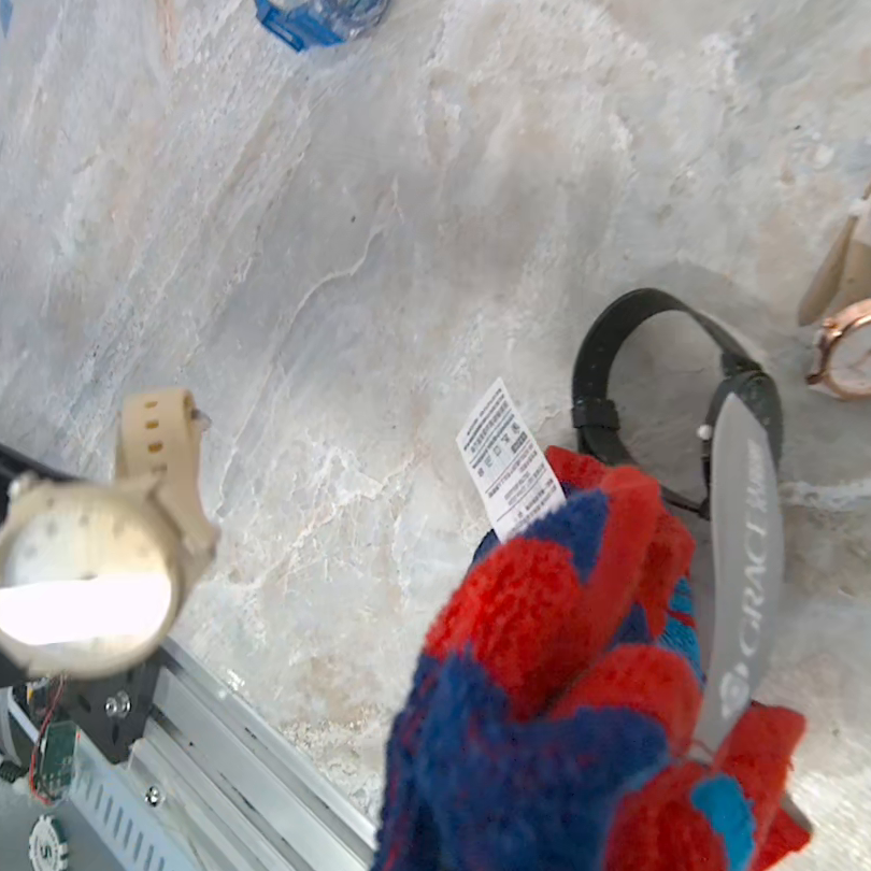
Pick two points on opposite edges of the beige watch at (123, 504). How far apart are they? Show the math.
True size: about 6.8 cm
Opposite edges: (23, 667), (191, 394)
Apparent size = sqrt((191 - 23)^2 + (667 - 394)^2) = 321 px
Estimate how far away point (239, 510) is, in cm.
37.2
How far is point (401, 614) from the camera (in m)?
0.315
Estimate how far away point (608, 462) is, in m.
0.247
